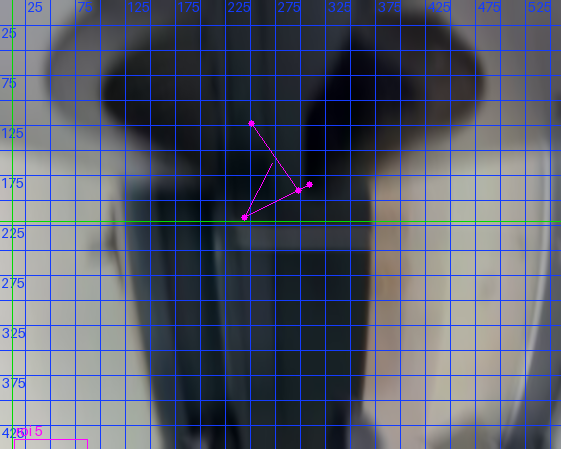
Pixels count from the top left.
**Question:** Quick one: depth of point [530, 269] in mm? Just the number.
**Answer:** 536

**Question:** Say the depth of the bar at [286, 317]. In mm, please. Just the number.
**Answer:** 130

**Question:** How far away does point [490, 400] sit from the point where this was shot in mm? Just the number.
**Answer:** 516

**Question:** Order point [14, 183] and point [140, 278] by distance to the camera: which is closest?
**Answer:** point [140, 278]

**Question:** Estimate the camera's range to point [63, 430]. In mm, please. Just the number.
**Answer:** 284

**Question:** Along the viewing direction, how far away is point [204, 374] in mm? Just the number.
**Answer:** 111

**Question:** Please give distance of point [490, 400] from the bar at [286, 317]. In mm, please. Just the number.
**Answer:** 708

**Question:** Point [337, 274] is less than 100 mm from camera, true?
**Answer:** no

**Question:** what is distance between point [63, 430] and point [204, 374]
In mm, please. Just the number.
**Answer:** 382

